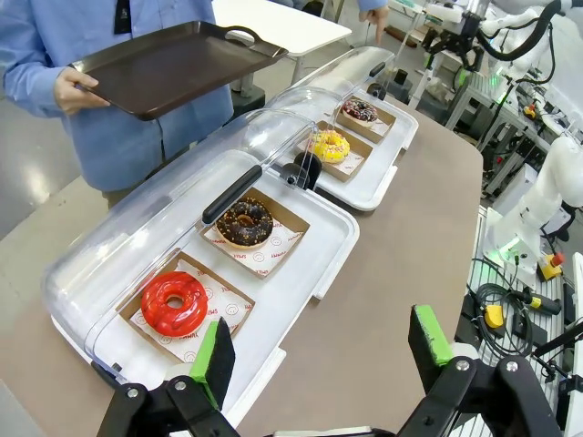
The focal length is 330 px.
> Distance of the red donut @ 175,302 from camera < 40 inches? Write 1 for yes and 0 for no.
1
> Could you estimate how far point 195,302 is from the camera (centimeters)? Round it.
Roughly 42 centimeters
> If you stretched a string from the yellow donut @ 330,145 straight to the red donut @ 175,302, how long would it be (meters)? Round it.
Roughly 0.45 meters
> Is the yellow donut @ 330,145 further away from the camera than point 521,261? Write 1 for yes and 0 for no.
0
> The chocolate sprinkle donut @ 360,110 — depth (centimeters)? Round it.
Roughly 81 centimeters
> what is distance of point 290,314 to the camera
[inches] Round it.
Roughly 18 inches
